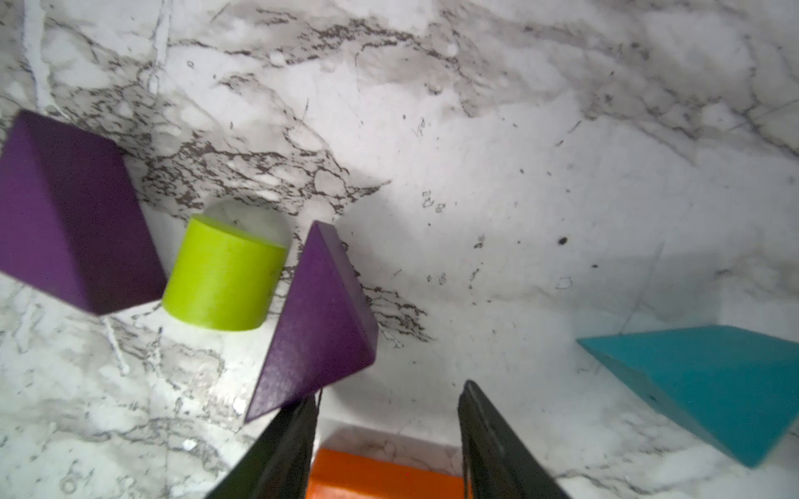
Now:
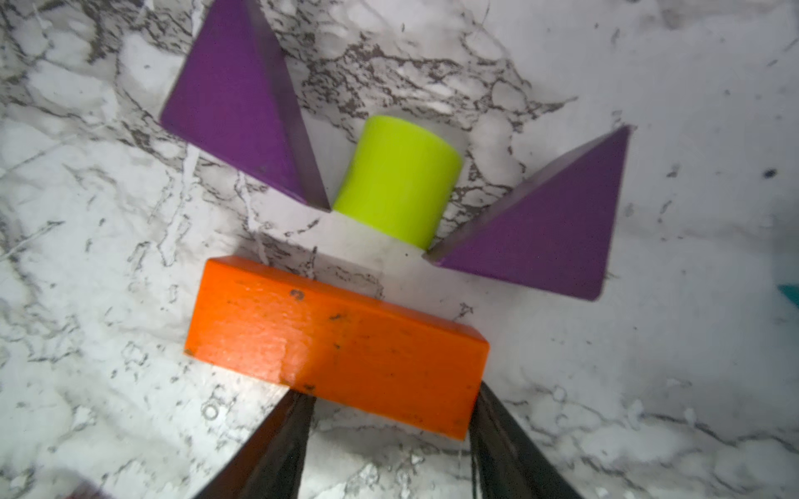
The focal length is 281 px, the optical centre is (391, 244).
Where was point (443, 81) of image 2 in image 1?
[270, 172]
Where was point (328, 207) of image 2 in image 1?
[160, 297]
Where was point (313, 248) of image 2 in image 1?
[159, 329]
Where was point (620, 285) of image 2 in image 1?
[438, 347]
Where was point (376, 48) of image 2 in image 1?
[208, 144]
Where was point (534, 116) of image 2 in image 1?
[353, 199]
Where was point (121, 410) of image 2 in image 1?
out of view
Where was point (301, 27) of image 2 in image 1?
[138, 128]
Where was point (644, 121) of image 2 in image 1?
[452, 199]
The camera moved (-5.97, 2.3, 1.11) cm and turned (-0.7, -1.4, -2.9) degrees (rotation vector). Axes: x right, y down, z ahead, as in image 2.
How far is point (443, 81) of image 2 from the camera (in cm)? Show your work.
Match in image 1: (270, 172)
Lens distortion: small, but non-square pixels can throw off triangulation
Estimated depth ~ 9.6 cm
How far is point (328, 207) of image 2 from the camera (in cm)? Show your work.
Match in image 1: (160, 297)
Lens distortion: small
With the camera's turn undone = (160, 297) rotated by (0.7, 1.4, 2.9) degrees = (169, 281)
Disparity in x = 169 - 328 = -159 px
Pixels from centre = 169 - 391 = -222 px
Depth = (focal length * move right - pixels from centre * move ahead) / disparity = (281 * (-5.97) - (-222) * 1.11) / (-159) = (-1677.57 - (-246.42)) / (-159) = -1431.15 / (-159) = 9.0 cm
